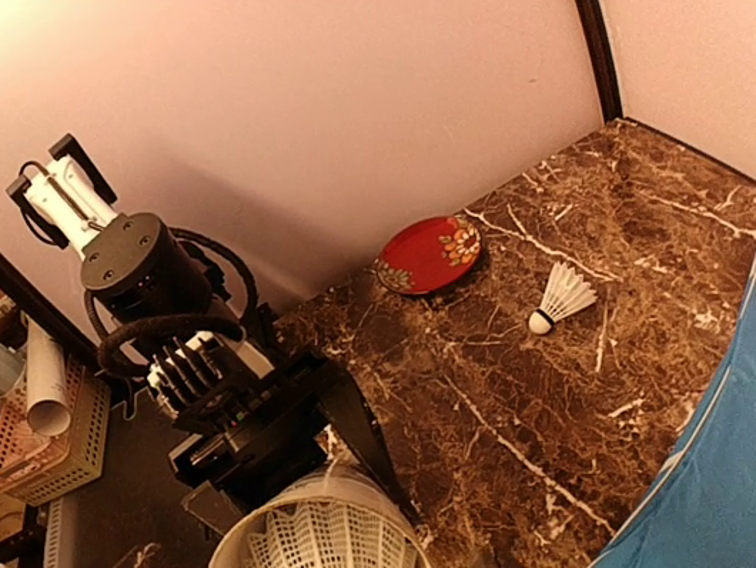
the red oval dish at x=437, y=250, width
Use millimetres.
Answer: 158
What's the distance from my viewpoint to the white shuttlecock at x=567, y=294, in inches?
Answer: 19.0
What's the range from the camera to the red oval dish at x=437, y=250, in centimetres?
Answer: 68.0
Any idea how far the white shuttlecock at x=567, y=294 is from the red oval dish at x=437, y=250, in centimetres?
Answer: 23.1
